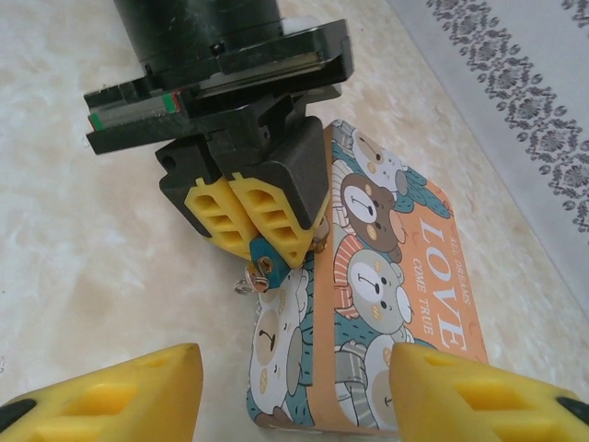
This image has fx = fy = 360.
- The orange LOVE tin near (405, 295) should sit in the middle of the final image. Trimming is not allowed, only adding canvas: which side, left or right?
1) left
2) right
- 2
- If the orange LOVE tin near (405, 295) were slid straight up to the top edge of the photo, would it still be in the right half?
1) no
2) yes
- 2
